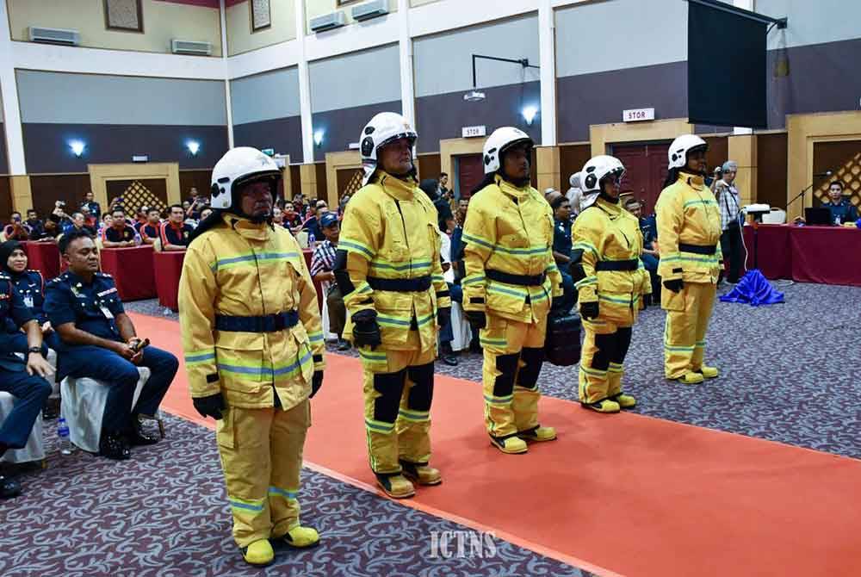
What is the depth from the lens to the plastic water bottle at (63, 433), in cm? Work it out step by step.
Opposite edges: (60, 415), (67, 455)
Real span across the line of sight ≈ 26.5 cm
Span in pixels = √((67 - 60)² + (455 - 415)²) = 41 px
Focal length ≈ 750 px
Distance from the camera = focal length × real span / span in pixels = 750 × 26.5 / 41 = 484.8 cm
